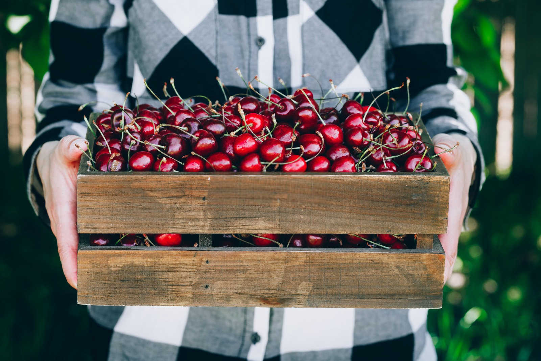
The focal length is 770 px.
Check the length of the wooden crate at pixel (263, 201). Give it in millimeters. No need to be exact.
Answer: 342
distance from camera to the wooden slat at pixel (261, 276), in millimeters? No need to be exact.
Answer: 728
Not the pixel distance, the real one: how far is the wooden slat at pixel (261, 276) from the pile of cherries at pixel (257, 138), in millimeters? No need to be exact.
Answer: 135
